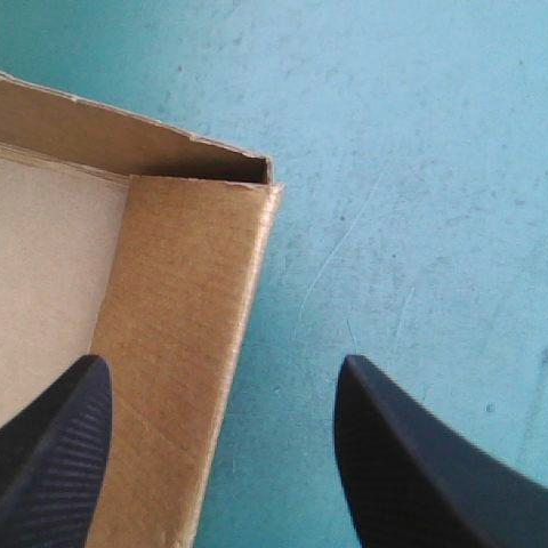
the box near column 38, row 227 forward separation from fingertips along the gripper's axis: 17.3 centimeters
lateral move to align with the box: Left: 9.2 centimeters
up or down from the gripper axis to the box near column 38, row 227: Down
